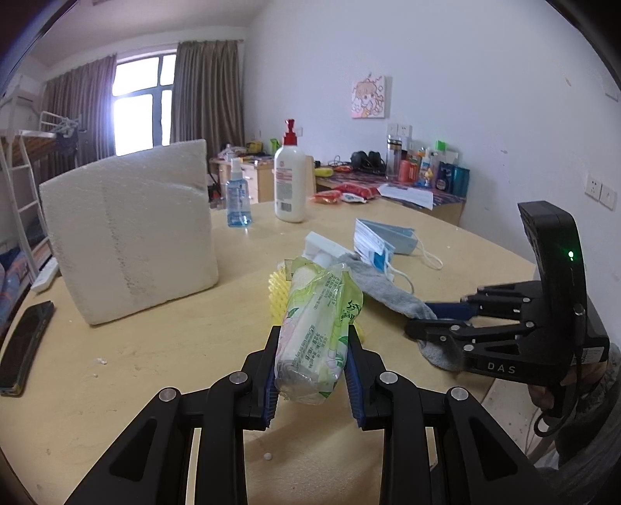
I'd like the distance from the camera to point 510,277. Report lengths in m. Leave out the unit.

0.300

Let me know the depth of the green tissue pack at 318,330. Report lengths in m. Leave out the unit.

0.099

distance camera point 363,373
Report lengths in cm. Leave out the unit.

8.2

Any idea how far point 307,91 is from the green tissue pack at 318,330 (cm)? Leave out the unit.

226.7

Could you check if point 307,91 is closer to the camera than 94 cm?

no

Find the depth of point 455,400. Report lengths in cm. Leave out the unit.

6.0

